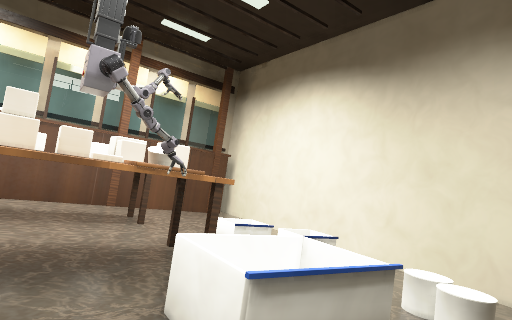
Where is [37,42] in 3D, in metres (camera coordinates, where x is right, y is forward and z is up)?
(-3.825, 5.647, 2.057)

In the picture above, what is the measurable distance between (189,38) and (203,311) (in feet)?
20.303

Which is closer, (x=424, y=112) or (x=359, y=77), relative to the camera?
(x=424, y=112)

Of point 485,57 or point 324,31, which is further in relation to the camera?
point 324,31

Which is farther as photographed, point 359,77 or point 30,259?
point 359,77

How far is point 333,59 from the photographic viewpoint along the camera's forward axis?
18.579 ft

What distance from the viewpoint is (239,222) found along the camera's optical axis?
15.674 ft

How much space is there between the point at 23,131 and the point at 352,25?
4774 mm

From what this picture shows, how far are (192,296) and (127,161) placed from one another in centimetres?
146.5

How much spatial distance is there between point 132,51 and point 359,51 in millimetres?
4278

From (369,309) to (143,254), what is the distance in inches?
86.77

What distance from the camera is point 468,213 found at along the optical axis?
359.3 cm

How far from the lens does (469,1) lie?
12.933 feet

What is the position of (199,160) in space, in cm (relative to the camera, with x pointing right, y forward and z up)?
(-125.8, 718.5, -1.1)

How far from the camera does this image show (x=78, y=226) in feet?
13.069

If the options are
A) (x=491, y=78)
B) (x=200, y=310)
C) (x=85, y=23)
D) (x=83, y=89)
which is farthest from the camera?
(x=85, y=23)

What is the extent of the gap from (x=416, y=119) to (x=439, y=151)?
0.542 meters

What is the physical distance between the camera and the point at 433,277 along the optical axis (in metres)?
2.628

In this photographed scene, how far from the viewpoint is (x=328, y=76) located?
18.692 ft

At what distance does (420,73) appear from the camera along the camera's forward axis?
14.143ft

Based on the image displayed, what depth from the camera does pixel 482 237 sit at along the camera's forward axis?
11.322ft

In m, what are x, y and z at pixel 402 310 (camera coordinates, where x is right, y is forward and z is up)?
(1.189, 2.617, -1.221)

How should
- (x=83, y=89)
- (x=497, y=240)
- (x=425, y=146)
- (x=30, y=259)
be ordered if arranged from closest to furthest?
1. (x=83, y=89)
2. (x=30, y=259)
3. (x=497, y=240)
4. (x=425, y=146)
